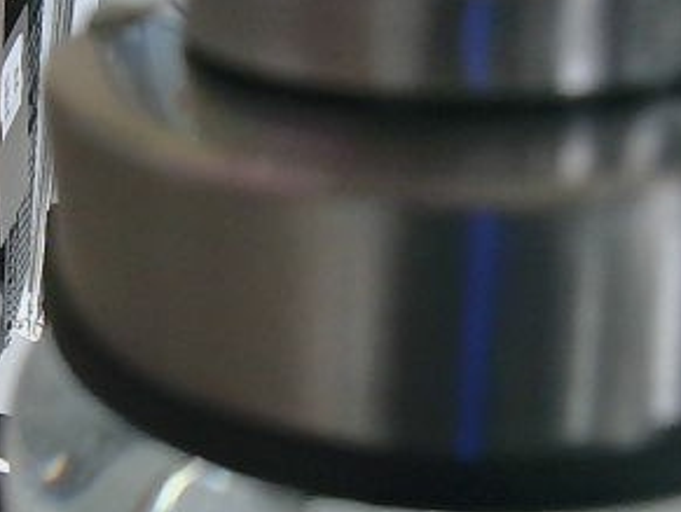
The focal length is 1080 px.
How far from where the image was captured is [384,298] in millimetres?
245

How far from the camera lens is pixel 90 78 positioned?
12.00 inches

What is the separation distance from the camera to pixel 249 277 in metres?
0.246

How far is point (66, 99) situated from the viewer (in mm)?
287

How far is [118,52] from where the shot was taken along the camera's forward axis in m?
0.342

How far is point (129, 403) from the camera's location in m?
0.257

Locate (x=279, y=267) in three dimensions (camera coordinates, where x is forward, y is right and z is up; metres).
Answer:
(0.244, -0.014, -0.003)

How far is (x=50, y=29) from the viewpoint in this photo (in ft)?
3.926

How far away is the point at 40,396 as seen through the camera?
0.266 meters

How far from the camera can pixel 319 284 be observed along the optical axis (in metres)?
0.244
